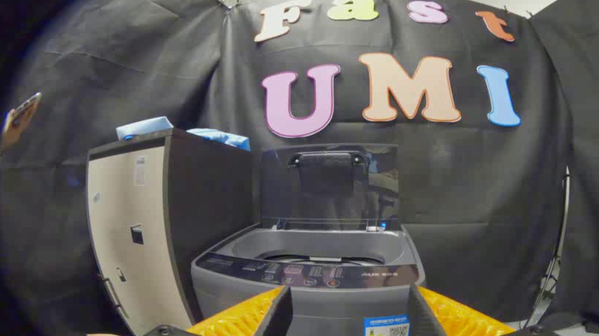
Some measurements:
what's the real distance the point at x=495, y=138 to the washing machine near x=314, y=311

29.9 in

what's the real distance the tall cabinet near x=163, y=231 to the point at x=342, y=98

25.3 in

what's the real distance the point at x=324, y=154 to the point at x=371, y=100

12.2 in

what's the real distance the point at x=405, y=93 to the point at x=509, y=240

25.5 in

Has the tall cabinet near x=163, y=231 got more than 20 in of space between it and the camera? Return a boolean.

False

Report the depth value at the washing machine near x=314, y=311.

8.8 in

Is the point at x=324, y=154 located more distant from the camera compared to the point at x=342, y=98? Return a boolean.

False

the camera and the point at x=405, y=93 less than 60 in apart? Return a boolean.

True

